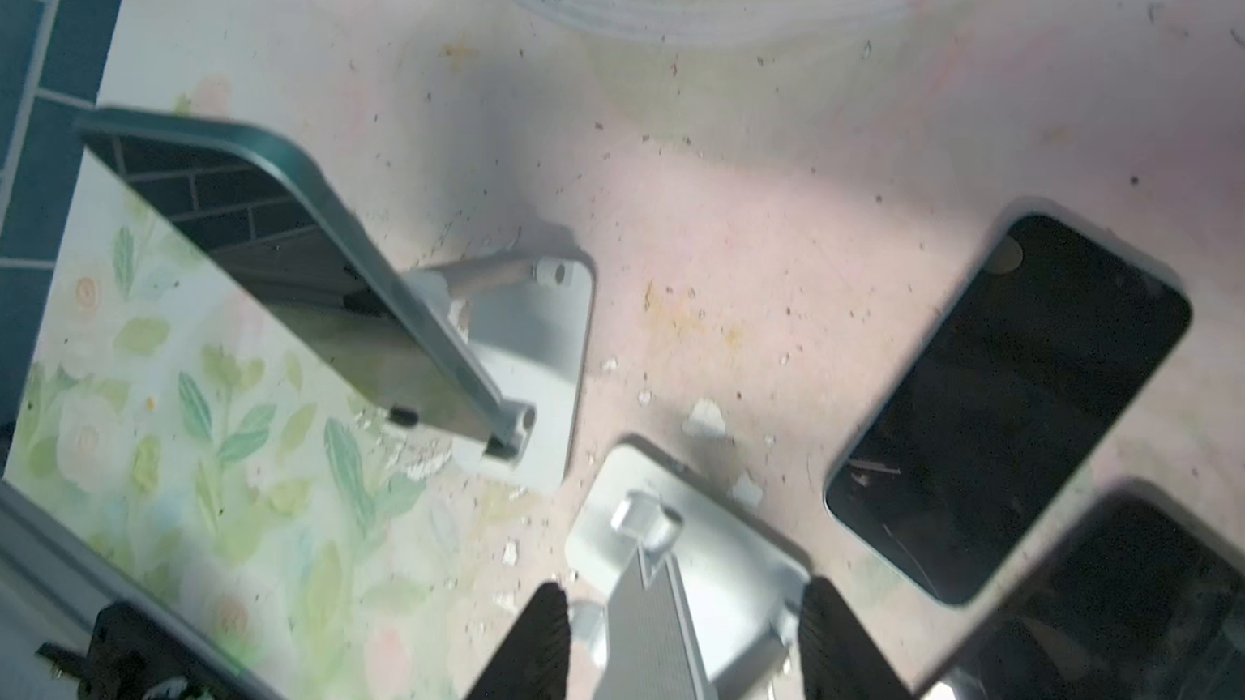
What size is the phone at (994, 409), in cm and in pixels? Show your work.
Real size ≈ 14.5 cm
Opposite edges: (882, 555), (1115, 255)
Size in the image = √((1115 - 882)² + (555 - 255)²) = 380 px
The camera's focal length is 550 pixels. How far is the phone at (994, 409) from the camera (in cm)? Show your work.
Depth = focal length × real size / size in the image = 550 × 14.5 / 380 = 21.0 cm
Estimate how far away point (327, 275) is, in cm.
15.0
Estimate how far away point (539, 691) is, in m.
0.074
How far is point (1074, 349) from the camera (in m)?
0.214
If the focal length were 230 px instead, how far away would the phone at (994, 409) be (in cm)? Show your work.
Depth = focal length × real size / size in the image = 230 × 14.5 / 380 = 8.8 cm
